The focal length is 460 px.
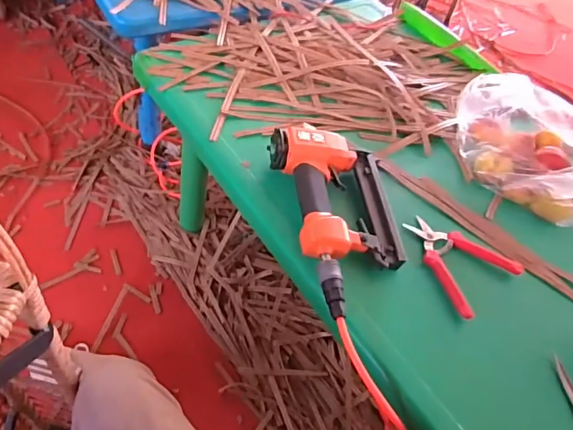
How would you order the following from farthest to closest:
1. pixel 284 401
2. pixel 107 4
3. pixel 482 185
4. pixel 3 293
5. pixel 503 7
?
1. pixel 503 7
2. pixel 284 401
3. pixel 107 4
4. pixel 482 185
5. pixel 3 293

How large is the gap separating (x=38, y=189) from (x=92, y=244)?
0.23 m

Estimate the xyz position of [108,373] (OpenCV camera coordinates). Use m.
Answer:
(-0.217, 0.193, 0.529)

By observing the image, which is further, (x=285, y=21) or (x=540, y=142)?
(x=285, y=21)

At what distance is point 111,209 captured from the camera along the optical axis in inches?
45.11

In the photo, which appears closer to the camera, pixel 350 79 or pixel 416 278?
pixel 416 278

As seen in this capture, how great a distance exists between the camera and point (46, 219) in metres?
1.08

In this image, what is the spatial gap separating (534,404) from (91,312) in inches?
32.82

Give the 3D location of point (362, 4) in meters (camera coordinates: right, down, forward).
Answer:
(0.162, -0.470, 1.065)

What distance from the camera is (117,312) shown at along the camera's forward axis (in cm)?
97.4

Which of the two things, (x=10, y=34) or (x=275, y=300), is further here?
(x=10, y=34)

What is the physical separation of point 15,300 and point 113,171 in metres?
0.94

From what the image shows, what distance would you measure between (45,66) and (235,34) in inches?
35.95

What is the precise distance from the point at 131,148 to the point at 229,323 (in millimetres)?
594

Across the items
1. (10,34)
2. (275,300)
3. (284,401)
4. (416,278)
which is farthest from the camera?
(10,34)

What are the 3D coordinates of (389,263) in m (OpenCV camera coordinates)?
(0.129, 0.063, 0.605)

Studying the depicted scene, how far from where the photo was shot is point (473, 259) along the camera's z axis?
0.66 metres

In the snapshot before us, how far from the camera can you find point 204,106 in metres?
0.74

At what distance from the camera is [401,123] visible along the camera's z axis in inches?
32.18

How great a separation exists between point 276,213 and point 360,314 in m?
0.18

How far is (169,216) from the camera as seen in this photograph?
1.16 meters

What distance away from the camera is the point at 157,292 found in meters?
1.03

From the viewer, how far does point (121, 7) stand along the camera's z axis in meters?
0.84
